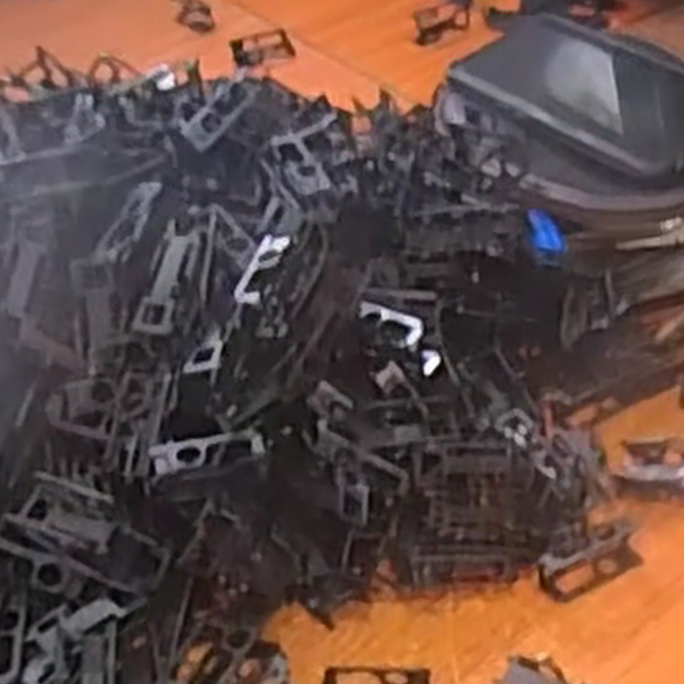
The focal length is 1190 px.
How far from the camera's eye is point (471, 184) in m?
0.555

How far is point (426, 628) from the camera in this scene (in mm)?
431

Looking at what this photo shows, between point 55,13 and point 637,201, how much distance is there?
54.5 cm

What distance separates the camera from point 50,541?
0.432 meters

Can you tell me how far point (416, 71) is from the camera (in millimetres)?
767

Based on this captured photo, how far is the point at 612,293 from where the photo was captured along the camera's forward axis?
52.3 centimetres

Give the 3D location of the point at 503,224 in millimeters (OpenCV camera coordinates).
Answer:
(72, -51, 524)

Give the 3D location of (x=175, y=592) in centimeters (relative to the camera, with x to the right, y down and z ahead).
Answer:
(-5.8, 8.9, 43.0)

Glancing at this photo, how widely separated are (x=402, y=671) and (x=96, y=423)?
0.474ft

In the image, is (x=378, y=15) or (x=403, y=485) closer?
(x=403, y=485)

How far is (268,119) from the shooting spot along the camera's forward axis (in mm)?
528

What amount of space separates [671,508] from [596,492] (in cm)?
3.1

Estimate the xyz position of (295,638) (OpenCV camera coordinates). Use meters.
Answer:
(-0.017, 0.109, 0.438)

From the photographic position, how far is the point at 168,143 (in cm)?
49.6

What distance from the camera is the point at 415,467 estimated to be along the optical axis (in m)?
0.439

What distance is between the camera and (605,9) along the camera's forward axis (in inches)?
31.59

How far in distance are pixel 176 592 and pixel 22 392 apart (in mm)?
97

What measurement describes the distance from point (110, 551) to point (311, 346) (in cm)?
10.3

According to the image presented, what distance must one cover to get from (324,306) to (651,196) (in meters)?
0.171
